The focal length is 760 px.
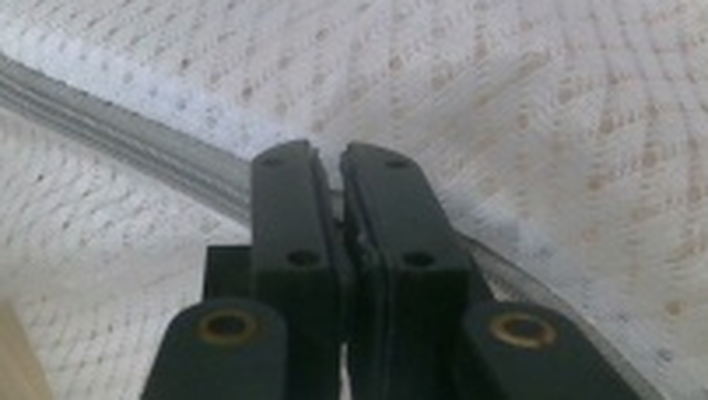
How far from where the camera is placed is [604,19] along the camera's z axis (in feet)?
0.481

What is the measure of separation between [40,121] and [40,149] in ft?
0.049

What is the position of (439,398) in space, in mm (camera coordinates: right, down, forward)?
(8, 19, 77)

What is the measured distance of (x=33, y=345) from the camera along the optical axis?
23.0 cm

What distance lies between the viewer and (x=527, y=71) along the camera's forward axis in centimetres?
13.3

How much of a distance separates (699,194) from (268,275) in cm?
8.5

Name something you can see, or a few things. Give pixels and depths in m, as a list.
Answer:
- strip [47,100]: 0.146 m

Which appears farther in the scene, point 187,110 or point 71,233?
point 71,233

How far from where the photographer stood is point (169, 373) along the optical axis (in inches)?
2.45

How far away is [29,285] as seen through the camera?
7.19 inches

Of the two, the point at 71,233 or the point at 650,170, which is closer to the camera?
the point at 650,170

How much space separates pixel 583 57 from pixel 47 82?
0.337 feet

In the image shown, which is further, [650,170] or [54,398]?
[54,398]

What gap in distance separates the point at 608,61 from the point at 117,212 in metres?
0.100

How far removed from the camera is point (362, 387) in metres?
0.081

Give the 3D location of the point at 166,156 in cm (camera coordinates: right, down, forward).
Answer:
(-3.2, -0.7, 12.7)

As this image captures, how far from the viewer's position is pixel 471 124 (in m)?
0.126

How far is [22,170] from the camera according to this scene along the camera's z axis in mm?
165
